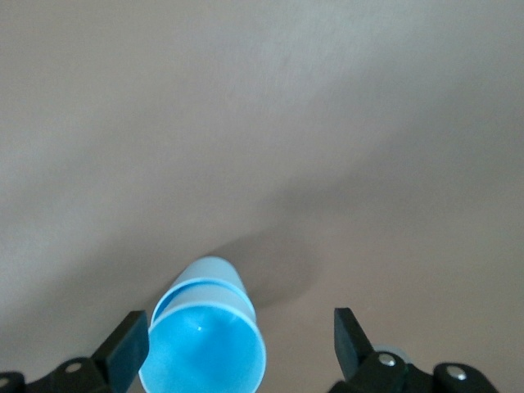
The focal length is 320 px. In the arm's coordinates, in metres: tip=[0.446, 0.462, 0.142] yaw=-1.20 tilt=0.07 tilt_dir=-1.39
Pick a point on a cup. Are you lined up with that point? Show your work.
Cup: at (205, 347)
Going straight down, the gripper lands at: (240, 241)
Offset right in the image ~ -0.031 m
Offset up in the image ~ -0.073 m
Image right, in the arm's axes = (cos(yaw), sin(yaw)) = (cos(-1.20), sin(-1.20)) = (0.362, -0.932)
Image up, in the arm's axes = (-sin(yaw), cos(yaw)) = (0.932, 0.362)
Move = offset right * image right + offset up * image up = -0.031 * (0.362, -0.932) + (-0.073) * (0.932, 0.362) = (-0.079, 0.002) m
Target = tip + move = (0.446, 0.462) + (-0.079, 0.002) = (0.367, 0.464) m
Length of the move = sqrt((-0.079)**2 + 0.002**2) = 0.079 m
Lined up (within 0.02 m)? 0.079 >= 0.02, so no
